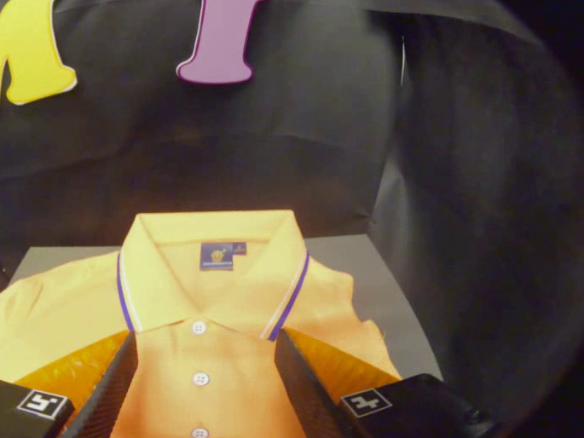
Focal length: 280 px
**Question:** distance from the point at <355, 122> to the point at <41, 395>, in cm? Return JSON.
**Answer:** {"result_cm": 57.6}

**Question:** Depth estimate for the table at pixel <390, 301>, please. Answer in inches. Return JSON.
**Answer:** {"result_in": 8.7}

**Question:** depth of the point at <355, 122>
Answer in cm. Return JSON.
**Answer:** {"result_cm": 49.8}

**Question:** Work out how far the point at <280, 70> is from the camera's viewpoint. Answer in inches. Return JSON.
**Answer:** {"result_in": 17.8}

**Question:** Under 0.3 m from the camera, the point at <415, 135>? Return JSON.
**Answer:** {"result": false}

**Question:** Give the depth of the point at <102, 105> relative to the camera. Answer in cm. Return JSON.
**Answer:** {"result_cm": 37.0}

